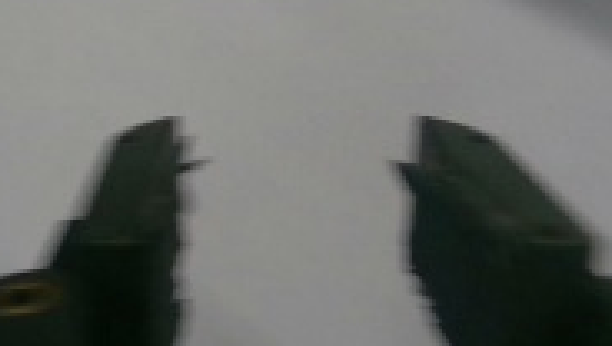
sensor-to-pixel (217,334) distance:
170 mm
camera-to-pixel (397,11) distance:
216 mm
pixel (8,324)-to-pixel (434,44) depth gap:
146 mm
pixel (427,341) distance to camera:
170 mm
camera depth of pixel (597,171):
191 mm
pixel (38,177) distance from lens:
189 mm
